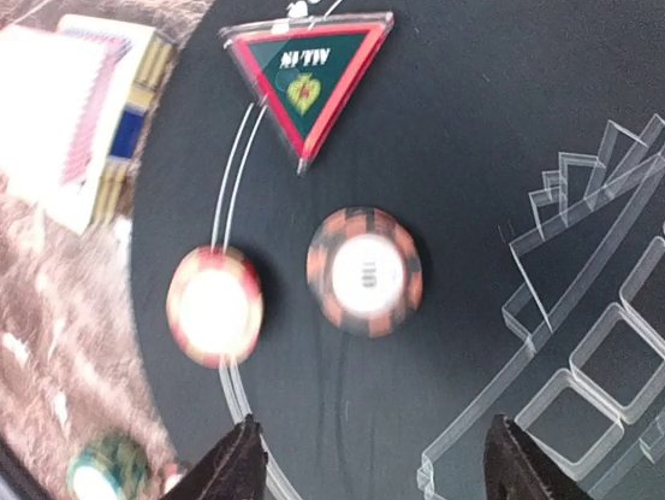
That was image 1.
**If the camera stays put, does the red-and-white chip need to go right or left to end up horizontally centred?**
right

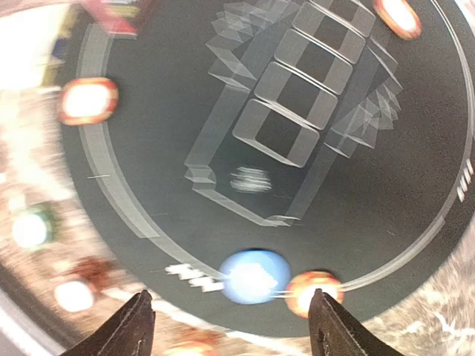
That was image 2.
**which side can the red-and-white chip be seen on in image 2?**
left

